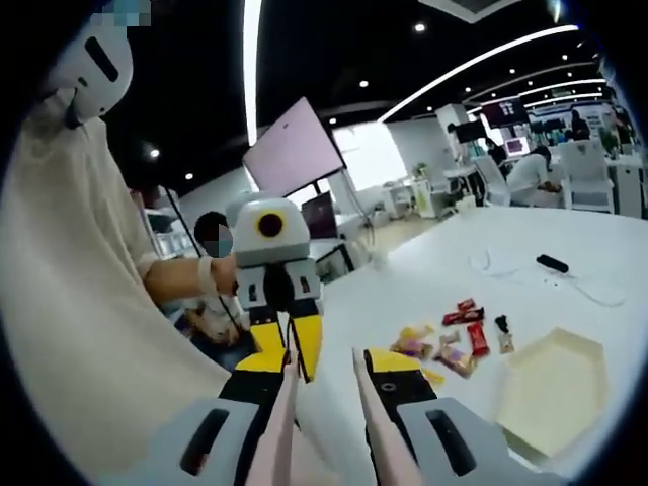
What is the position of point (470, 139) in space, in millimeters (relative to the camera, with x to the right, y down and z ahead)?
(2577, -2022, 2851)

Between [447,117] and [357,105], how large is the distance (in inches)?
117.91

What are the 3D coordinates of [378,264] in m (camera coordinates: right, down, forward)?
(0.195, 0.053, 0.812)

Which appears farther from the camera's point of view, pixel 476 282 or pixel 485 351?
pixel 476 282

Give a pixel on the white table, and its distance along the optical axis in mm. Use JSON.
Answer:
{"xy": [425, 294], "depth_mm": 535}

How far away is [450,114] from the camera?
4.478 m

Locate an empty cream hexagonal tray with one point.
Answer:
[552, 390]

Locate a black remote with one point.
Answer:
[552, 263]

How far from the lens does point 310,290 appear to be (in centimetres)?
18.7

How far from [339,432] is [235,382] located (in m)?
0.311

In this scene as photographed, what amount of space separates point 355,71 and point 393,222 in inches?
130.86

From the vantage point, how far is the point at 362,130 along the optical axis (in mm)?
4979

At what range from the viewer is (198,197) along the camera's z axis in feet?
13.495

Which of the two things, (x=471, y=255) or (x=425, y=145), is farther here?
(x=425, y=145)

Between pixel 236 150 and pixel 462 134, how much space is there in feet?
14.705

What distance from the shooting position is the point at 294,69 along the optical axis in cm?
216.8

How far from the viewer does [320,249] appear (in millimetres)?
1031

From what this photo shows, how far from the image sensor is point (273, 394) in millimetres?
64

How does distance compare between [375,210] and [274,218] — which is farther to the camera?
[375,210]

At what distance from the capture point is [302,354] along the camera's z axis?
129 millimetres
